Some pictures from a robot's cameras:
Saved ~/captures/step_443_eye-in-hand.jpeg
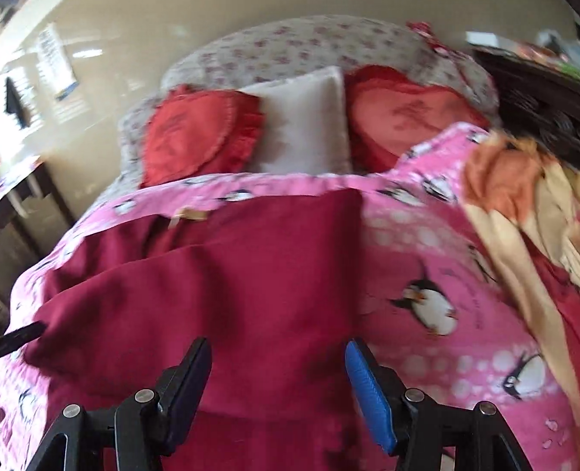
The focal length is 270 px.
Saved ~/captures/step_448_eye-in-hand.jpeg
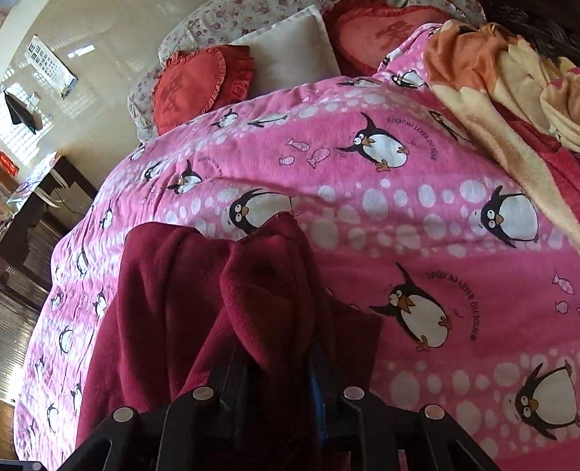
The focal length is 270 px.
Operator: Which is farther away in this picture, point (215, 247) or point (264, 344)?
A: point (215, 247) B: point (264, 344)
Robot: A: point (215, 247)
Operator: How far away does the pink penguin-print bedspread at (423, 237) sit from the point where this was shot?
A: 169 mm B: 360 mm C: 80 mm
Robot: A: 169 mm
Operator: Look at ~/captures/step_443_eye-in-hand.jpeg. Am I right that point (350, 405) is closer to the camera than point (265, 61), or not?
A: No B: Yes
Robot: B: Yes
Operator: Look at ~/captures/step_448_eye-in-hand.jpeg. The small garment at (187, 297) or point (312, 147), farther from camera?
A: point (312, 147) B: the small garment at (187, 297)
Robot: A: point (312, 147)
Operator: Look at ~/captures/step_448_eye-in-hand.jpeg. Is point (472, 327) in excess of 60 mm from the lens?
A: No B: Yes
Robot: B: Yes
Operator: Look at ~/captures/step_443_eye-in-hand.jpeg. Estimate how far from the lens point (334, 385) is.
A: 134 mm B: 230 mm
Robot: A: 134 mm
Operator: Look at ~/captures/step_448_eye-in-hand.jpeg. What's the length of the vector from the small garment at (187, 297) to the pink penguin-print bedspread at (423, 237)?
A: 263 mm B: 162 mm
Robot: B: 162 mm
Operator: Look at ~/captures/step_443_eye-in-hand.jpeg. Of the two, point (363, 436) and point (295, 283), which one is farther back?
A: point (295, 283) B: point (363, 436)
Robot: A: point (295, 283)
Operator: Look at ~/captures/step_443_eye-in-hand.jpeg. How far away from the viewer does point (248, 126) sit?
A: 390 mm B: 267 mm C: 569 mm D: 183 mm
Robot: C: 569 mm
